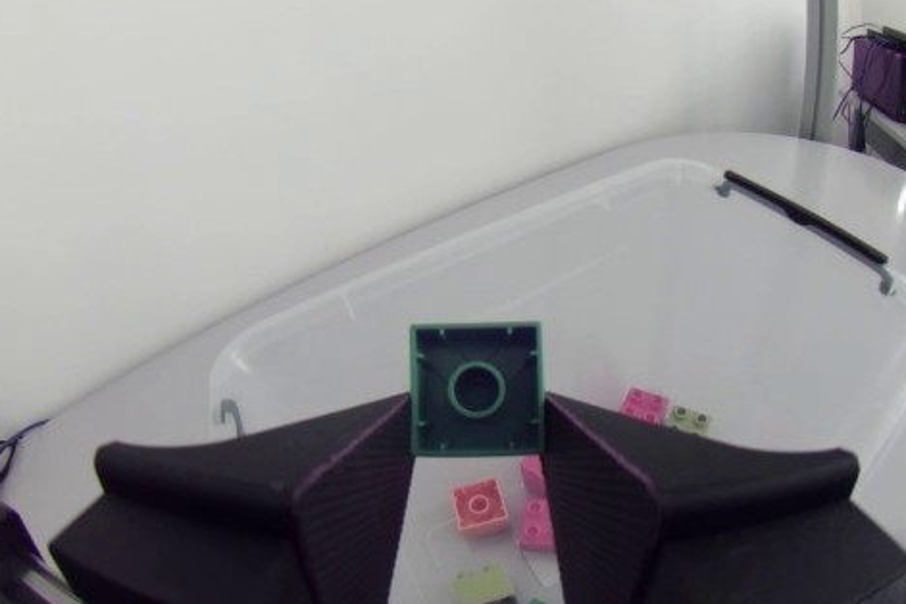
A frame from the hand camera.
Any idea how wide the green brick at pixel (478, 381) is?

3.1 centimetres.

Please determine how far apart the bricks at pixel (481, 506) and the green brick at pixel (478, 381) are.

19.0 centimetres.

Which one's nearer, the bricks at pixel (481, 506) or the green brick at pixel (478, 381)?

The green brick.

